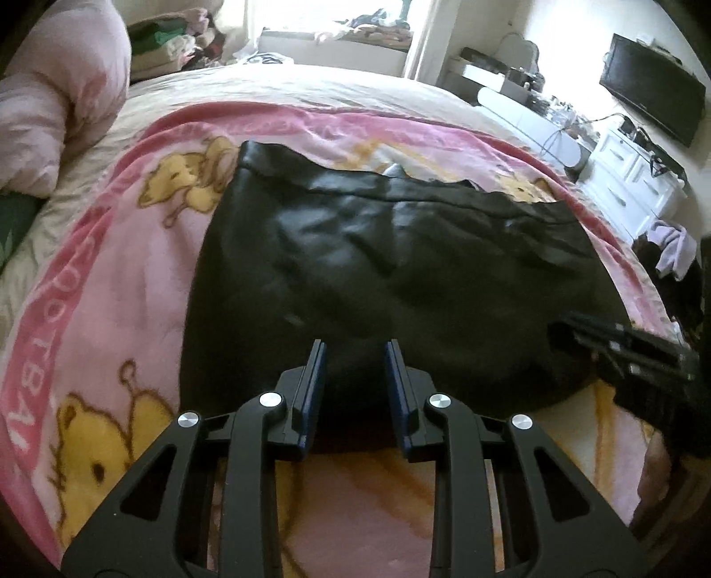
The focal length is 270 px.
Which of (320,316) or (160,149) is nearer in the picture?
(320,316)

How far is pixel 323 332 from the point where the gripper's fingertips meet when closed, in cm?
2.7

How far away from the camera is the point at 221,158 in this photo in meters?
0.31

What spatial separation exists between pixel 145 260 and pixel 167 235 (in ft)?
0.12

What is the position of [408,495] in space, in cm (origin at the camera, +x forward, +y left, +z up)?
(12.6, -3.2, -12.7)

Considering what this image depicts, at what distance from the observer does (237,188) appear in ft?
0.61

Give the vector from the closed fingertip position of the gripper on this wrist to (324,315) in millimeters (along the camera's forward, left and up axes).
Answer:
(26, 18, 17)

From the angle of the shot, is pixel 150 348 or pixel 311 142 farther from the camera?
pixel 311 142

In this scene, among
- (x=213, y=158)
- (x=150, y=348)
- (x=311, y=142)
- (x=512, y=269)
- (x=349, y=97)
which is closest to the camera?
(x=150, y=348)

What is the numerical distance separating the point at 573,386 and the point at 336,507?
0.21 m

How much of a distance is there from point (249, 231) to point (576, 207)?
0.63 metres

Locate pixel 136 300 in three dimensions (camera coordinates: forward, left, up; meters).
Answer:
(0.174, 0.183, -0.014)

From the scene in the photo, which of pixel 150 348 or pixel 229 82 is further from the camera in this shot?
pixel 229 82

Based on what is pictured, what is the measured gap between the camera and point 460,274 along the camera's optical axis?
195mm

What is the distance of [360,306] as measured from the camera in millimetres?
165

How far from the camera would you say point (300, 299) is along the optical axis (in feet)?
0.52

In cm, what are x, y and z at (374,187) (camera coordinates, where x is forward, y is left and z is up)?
(24.1, -1.8, 8.8)

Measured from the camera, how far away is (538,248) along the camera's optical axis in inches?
9.54

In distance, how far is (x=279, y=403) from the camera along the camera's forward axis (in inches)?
2.91

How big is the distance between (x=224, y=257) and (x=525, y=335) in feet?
0.71

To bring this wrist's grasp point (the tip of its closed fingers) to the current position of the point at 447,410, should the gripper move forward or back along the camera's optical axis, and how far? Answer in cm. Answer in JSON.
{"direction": "back", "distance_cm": 5.9}

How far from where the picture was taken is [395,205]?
9.06 inches

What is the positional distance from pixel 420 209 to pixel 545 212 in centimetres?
20.1

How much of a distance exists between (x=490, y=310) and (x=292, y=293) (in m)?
0.14

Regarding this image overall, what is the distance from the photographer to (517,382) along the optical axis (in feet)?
0.52

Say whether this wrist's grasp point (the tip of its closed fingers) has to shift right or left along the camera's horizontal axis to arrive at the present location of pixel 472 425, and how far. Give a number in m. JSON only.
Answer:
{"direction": "right", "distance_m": 0.033}

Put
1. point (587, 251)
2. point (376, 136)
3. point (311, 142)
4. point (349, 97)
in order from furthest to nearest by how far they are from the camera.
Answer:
point (349, 97), point (376, 136), point (311, 142), point (587, 251)
